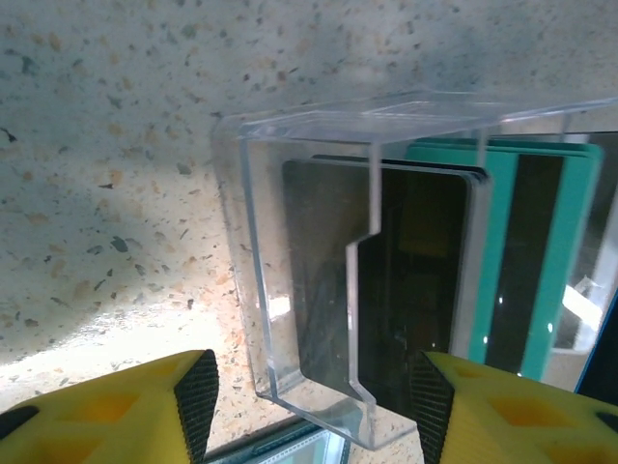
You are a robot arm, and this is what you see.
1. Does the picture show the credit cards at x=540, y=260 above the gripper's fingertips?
yes
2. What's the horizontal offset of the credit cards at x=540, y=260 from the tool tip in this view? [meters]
right by 0.07 meters
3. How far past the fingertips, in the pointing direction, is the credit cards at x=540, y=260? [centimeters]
approximately 4 centimeters
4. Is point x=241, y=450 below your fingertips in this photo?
yes
